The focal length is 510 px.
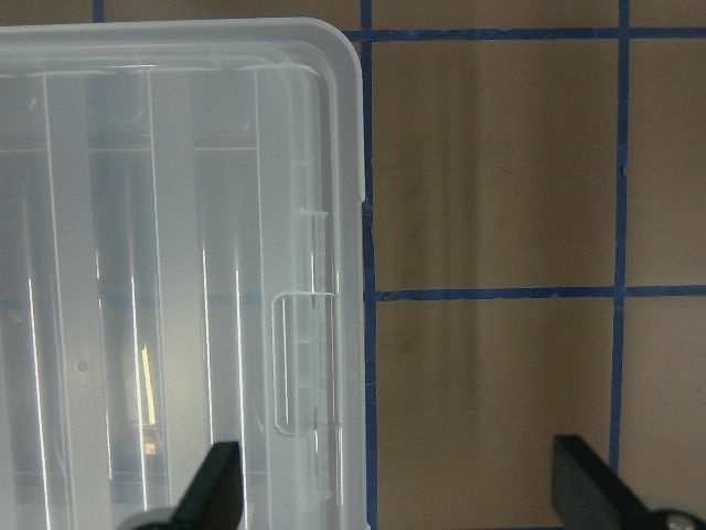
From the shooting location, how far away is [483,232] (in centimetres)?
48.2

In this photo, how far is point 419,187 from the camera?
18.78 inches

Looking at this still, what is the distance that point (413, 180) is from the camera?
47.7cm

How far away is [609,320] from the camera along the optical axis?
0.490 meters

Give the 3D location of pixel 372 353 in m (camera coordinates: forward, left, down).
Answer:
(0.492, -0.016, 0.085)

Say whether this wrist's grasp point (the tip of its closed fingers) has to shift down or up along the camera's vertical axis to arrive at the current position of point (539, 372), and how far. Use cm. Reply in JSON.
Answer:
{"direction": "down", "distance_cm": 4.6}

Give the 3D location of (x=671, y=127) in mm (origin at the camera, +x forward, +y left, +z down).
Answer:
(474, -293, -128)

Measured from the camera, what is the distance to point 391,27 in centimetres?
46.4

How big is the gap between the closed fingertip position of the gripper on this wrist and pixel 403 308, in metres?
0.329

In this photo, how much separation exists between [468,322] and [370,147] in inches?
7.46

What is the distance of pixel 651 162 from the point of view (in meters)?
0.477

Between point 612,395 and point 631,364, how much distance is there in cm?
3.5

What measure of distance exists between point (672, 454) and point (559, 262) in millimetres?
224

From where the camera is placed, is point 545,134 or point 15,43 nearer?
point 15,43

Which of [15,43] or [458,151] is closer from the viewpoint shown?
[15,43]

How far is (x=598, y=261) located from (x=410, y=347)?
19.5 centimetres

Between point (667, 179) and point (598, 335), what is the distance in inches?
6.27

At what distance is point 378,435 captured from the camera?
1.634 ft

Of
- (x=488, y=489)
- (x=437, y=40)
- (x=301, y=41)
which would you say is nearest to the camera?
(x=301, y=41)

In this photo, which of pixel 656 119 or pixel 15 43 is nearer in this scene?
pixel 15 43

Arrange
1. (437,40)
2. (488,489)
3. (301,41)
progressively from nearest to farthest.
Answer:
(301,41) → (437,40) → (488,489)

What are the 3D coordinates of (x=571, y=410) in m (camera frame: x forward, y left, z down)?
(0.498, -0.210, 0.141)

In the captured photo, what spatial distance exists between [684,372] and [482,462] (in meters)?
0.214

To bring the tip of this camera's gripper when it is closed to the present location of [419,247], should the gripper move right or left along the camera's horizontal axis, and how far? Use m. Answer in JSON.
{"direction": "right", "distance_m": 0.049}

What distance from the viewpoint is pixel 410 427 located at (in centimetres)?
49.8

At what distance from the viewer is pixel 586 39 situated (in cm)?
46.6

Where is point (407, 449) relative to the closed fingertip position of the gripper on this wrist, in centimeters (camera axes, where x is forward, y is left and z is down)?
(34.0, -3.9, 12.2)
